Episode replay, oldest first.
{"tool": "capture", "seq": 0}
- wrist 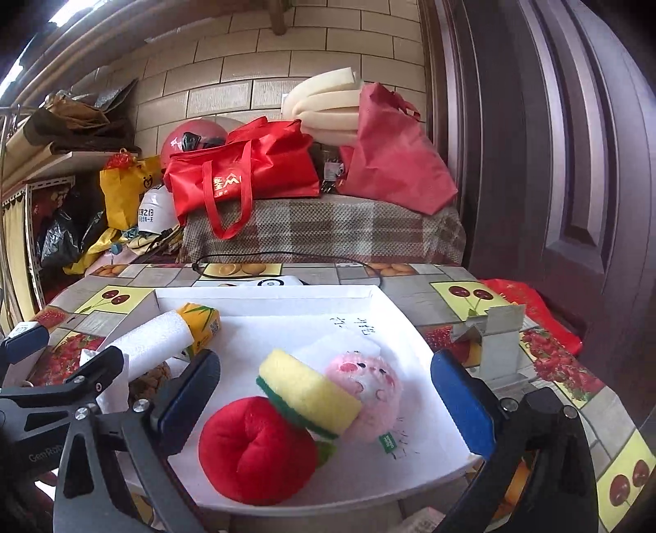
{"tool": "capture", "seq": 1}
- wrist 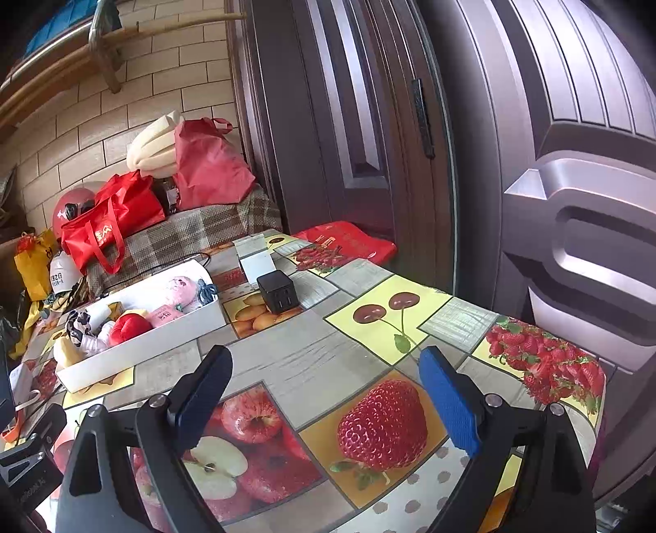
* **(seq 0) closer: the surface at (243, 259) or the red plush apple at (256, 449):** The red plush apple at (256, 449)
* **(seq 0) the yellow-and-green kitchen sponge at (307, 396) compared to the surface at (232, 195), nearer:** The yellow-and-green kitchen sponge at (307, 396)
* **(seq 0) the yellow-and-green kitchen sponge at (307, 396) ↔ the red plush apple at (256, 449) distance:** 1.6 in
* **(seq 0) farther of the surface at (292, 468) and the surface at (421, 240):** The surface at (421, 240)
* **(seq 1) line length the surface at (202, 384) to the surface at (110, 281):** 34.1 in
